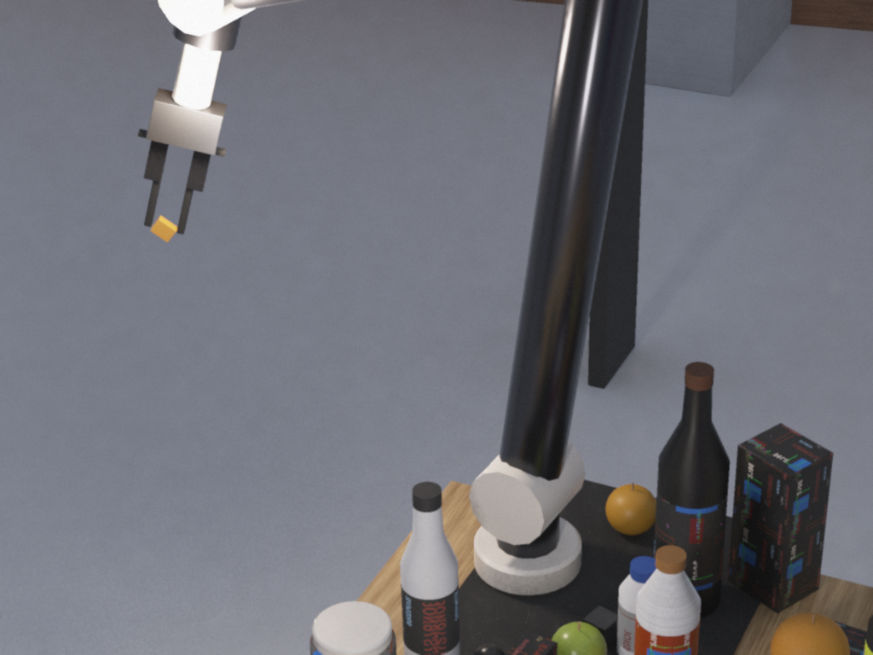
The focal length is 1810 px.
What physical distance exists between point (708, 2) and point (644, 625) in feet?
10.154

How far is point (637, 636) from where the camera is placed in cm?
182.7

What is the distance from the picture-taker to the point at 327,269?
156.70 inches

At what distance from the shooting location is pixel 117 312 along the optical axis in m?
3.834

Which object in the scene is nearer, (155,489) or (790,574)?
(790,574)

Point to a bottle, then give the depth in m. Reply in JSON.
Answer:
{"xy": [429, 580], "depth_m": 1.841}

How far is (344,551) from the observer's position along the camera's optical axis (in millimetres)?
3102

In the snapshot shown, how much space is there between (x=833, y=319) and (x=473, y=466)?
0.908 m

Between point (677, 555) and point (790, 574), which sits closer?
point (677, 555)

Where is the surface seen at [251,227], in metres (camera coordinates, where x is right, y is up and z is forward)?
(-0.427, 0.231, 4.163)

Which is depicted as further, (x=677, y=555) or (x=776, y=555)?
(x=776, y=555)

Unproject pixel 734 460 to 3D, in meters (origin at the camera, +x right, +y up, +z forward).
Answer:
(0.545, -0.244, 3.309)

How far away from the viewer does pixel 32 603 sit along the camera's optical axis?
9.839 ft

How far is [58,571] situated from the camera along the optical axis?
3070 mm

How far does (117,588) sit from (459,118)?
6.554 ft

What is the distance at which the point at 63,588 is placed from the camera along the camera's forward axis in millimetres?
3032

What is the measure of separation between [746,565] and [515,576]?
0.258 metres

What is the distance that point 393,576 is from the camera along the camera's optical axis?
2.074 m
